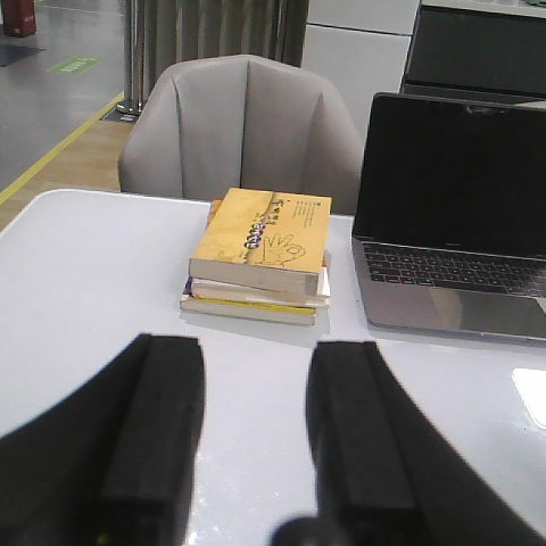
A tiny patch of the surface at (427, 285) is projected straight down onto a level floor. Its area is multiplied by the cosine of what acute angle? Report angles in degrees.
1°

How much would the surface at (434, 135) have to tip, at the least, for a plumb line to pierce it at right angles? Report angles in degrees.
81°

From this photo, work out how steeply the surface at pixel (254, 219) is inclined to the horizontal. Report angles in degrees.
3°

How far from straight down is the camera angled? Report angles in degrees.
59°

